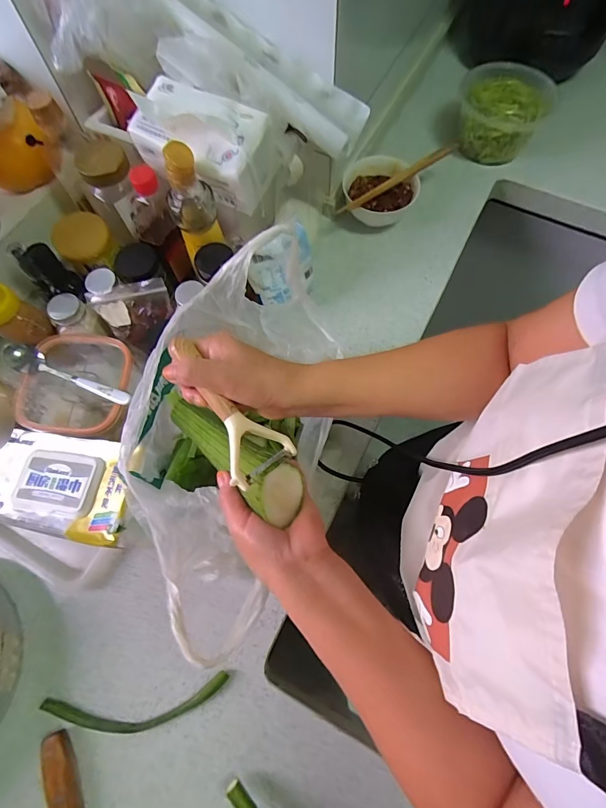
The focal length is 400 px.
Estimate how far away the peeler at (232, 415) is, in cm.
34.2
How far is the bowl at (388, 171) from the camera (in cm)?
69.4
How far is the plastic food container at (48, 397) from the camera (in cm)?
55.7
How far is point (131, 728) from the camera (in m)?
0.452
